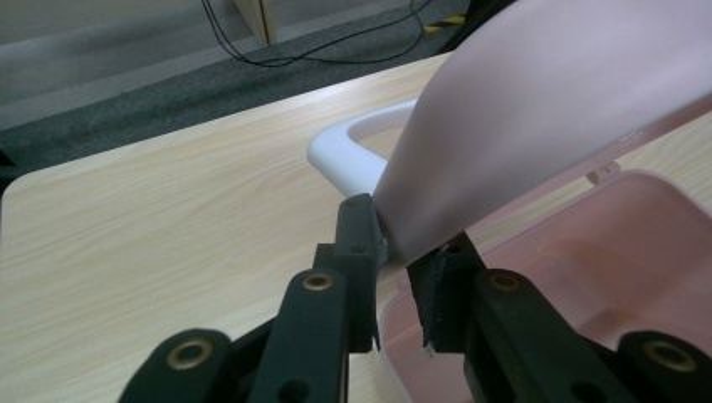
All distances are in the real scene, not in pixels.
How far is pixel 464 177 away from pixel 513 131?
12 millimetres

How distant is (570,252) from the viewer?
32.9 cm

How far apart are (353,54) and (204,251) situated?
49.98 inches

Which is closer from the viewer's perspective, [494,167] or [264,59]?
[494,167]

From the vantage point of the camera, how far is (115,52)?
136.3cm

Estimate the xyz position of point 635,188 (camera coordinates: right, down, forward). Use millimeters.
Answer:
(191, -9, 248)

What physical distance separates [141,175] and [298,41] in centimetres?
124.7

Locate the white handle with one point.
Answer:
(353,151)

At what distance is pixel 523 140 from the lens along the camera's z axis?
62mm

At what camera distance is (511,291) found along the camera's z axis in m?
0.07

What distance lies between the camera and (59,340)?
0.935 feet

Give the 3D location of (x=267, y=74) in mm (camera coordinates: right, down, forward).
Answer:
(-327, -470, 1344)

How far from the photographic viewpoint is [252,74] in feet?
4.40

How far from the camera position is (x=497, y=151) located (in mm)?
65

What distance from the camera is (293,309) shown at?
0.211 ft

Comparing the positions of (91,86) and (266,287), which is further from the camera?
(91,86)

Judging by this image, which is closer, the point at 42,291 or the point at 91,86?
the point at 42,291

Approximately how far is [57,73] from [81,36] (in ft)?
0.68
